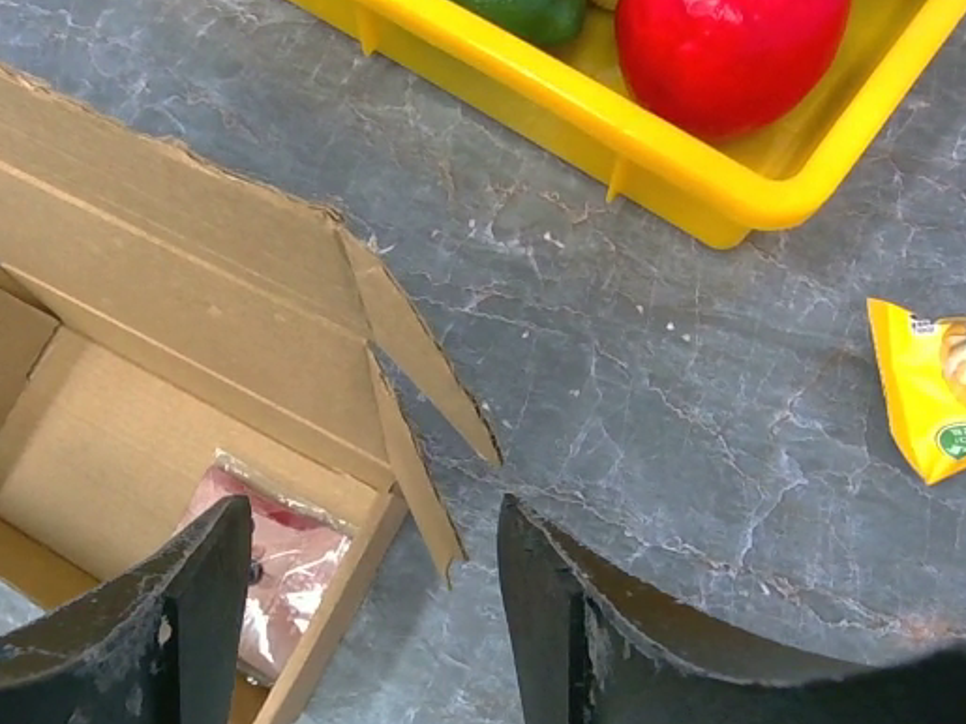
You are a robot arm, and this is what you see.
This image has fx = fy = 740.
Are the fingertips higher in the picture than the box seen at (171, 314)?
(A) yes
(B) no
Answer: B
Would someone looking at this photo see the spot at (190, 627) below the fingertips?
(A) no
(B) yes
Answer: B
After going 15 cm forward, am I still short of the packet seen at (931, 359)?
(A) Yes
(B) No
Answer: B
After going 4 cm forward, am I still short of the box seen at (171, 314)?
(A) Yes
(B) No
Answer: A
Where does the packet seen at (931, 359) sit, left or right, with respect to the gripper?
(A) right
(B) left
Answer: A
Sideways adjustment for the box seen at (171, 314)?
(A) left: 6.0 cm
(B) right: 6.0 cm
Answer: A
